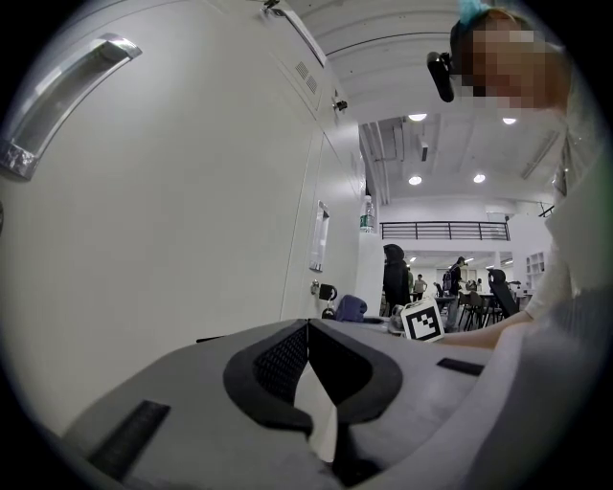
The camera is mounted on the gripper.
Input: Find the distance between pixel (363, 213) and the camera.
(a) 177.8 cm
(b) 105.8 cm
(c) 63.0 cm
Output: (c)
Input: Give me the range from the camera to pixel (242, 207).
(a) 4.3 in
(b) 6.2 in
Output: (a)
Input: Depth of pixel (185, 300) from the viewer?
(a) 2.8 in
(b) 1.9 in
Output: (a)
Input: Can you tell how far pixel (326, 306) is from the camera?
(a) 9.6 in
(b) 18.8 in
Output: (a)
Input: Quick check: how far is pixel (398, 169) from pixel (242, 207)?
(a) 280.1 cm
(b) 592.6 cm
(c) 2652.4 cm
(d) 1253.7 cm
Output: (b)
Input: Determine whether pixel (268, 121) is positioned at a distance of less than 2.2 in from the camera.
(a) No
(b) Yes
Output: (a)
